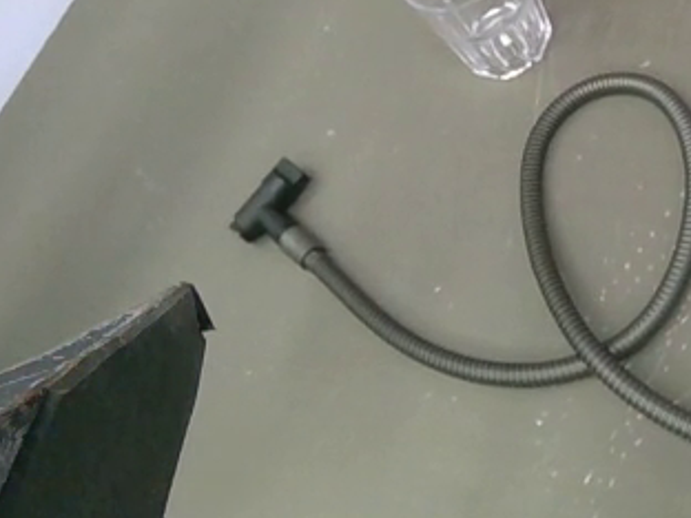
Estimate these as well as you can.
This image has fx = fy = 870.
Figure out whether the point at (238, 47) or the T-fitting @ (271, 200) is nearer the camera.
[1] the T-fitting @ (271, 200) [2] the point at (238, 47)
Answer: [1]
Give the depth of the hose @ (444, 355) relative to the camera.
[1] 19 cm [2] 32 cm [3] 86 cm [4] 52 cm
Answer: [4]
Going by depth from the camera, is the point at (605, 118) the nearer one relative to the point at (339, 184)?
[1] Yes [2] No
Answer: [1]
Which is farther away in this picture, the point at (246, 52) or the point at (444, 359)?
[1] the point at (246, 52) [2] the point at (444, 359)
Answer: [1]
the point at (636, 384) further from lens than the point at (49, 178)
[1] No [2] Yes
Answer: [1]
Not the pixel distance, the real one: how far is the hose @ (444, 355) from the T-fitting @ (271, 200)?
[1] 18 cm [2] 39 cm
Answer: [1]
